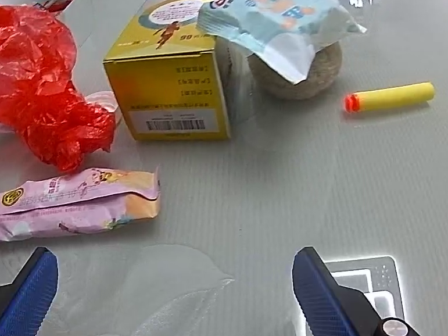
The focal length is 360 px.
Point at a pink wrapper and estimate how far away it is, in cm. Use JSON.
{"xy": [63, 210], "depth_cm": 19.3}
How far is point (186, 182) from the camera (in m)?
0.212
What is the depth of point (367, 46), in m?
0.270
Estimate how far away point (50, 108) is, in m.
0.213
